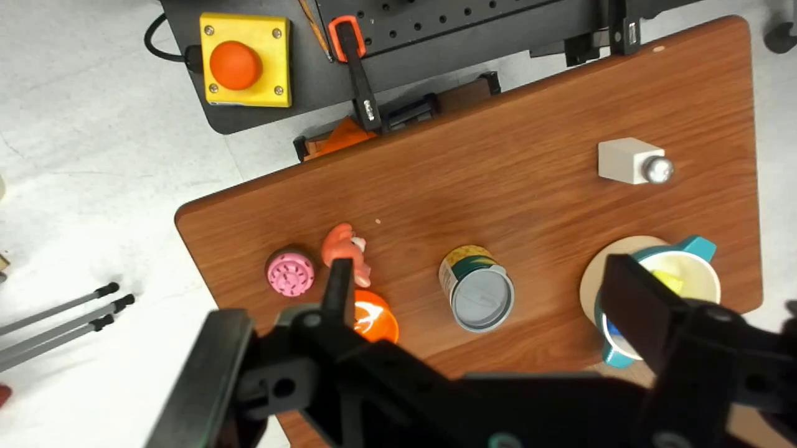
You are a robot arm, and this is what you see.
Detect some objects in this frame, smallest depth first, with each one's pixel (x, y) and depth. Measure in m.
white pepper grinder: [629, 160], 0.425 m
pink round toy: [291, 274], 0.432 m
black orange clamp: [347, 39], 0.437 m
tin can: [480, 292], 0.454 m
teal and white pot: [687, 264], 0.481 m

